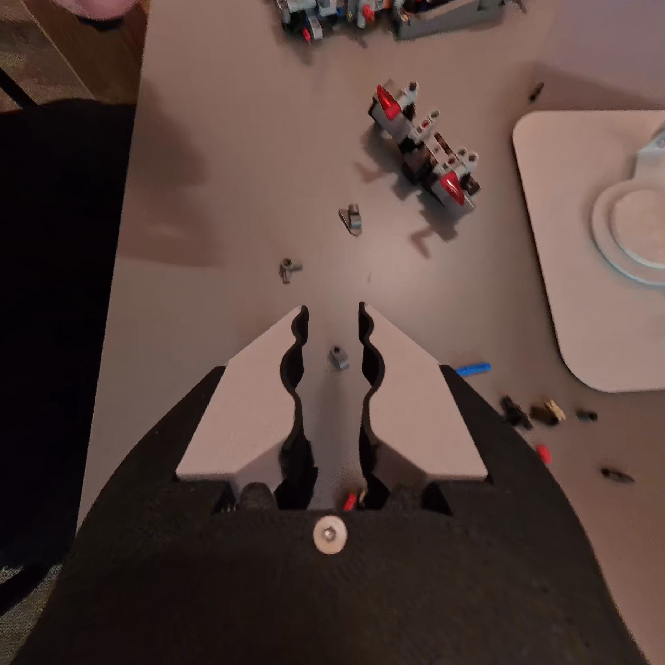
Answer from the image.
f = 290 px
**Question:** Now determine: the spot at 20,623 or the blue pin located at 471,369, which is farther from the camera?
**Answer:** The spot at 20,623.

**Question:** What's the depth of the spot at 581,450 in this frame (cm)?
**Answer:** 18.5 centimetres.

**Question:** I'd like the distance from the camera to the spot at 177,601. [cm]
**Answer:** 4.2 centimetres.

